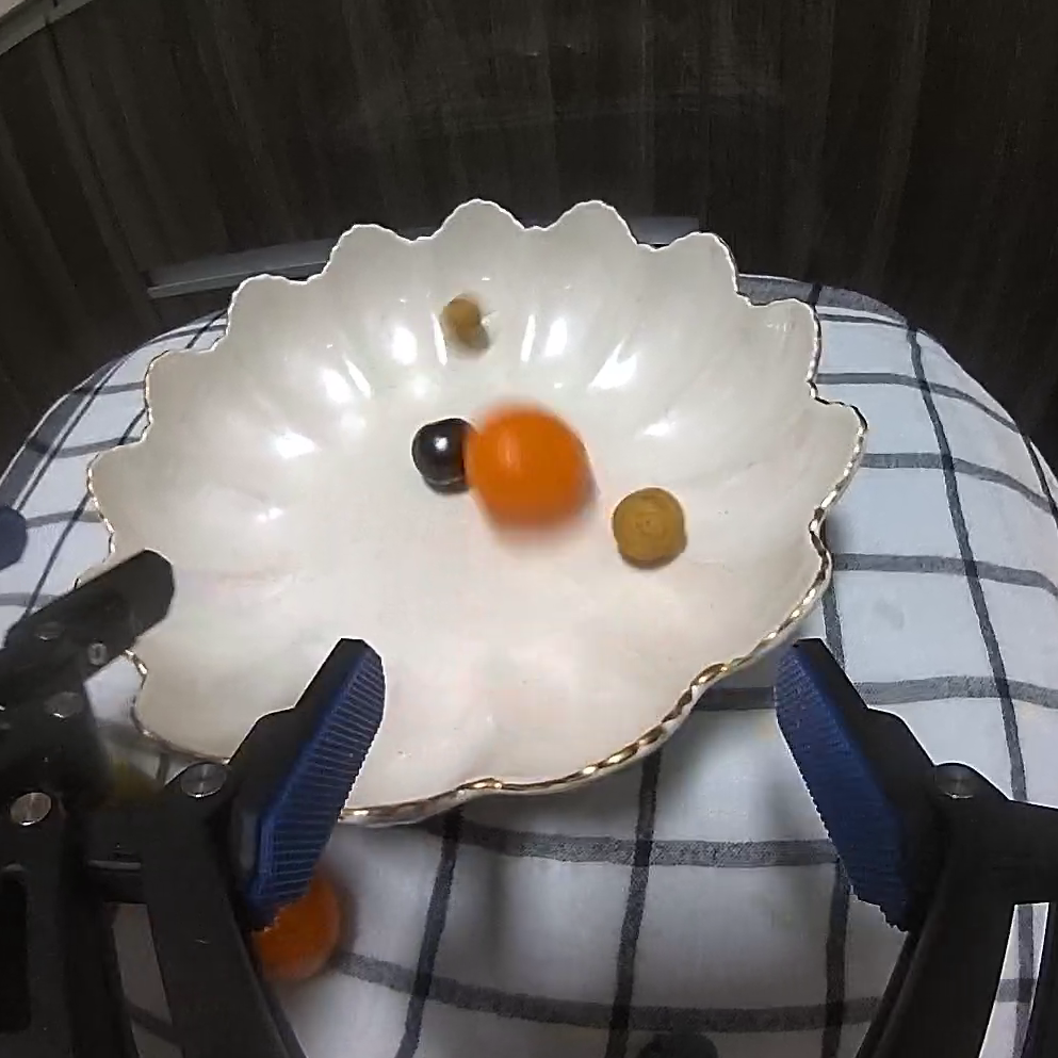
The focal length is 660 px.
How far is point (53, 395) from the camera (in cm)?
73.0
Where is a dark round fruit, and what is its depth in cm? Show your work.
Pixel: (438, 449)
Edges: (438, 491), (441, 420)
Size in pixels = √((441 − 438)² + (491 − 420)²) = 71 px
Physical size ≈ 2.9 cm
Distance = focal length × physical size / size in pixels = 660 × 2.9 / 71 = 27.0 cm
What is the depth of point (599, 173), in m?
0.51
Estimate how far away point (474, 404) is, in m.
0.31
